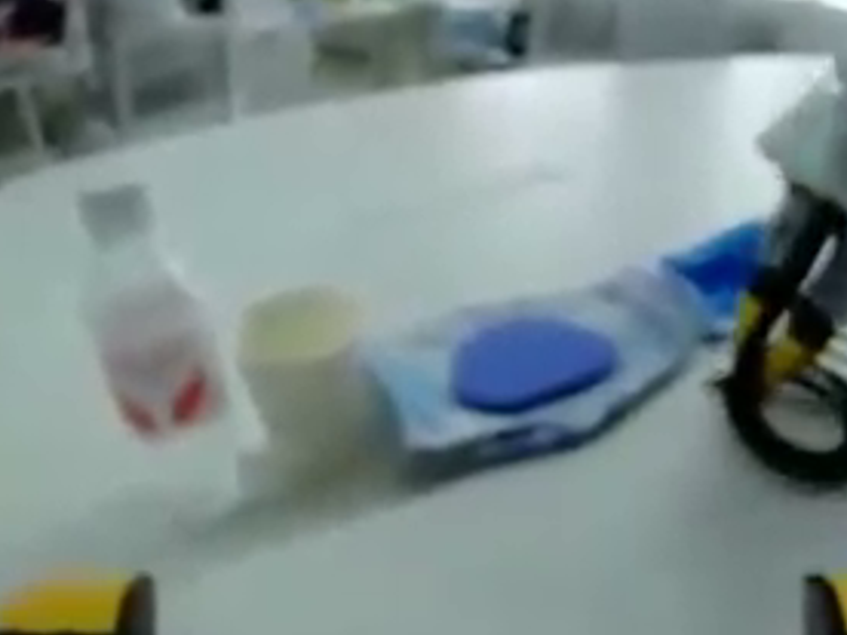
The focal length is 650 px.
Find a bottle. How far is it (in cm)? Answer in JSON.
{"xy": [148, 320], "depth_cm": 25.5}
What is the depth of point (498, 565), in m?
0.285
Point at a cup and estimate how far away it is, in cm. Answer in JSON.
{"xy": [305, 375], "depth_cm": 29.9}
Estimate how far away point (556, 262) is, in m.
0.552
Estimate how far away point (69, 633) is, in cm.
8.0
